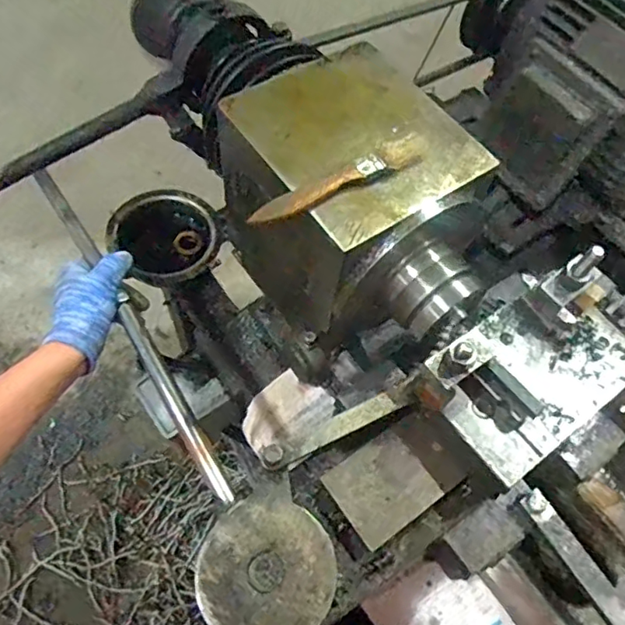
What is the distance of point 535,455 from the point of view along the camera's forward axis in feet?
1.392

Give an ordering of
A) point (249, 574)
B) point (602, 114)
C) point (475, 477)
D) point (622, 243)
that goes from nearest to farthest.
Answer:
1. point (249, 574)
2. point (475, 477)
3. point (602, 114)
4. point (622, 243)

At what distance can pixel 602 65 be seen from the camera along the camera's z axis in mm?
568

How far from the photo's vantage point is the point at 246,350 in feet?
2.245

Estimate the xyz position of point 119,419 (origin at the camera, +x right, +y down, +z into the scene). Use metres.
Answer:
(-0.465, 0.257, 1.328)

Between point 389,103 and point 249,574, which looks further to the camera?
point 389,103

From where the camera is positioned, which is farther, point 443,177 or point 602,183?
point 602,183

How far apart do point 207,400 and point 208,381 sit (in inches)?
0.98

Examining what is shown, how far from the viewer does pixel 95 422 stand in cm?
132.2

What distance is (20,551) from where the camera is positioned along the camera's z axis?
1.177m

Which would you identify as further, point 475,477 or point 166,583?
point 166,583

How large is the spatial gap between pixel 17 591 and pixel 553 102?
1.292 meters

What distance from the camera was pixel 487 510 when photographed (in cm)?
45.3

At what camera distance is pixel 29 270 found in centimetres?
157.1

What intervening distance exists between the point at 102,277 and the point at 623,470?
1.961ft

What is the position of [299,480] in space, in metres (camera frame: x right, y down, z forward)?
(-0.010, 0.137, 0.452)

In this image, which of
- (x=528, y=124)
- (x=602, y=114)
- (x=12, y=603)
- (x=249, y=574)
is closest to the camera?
(x=249, y=574)

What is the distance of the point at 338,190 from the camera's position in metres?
0.403

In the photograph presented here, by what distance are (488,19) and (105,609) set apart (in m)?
1.253

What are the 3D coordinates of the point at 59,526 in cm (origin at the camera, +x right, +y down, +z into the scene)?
(-55.2, 46.7, 120.4)

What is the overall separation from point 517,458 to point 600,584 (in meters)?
0.114

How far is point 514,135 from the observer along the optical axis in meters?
0.618

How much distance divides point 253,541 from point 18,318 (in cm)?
128.8
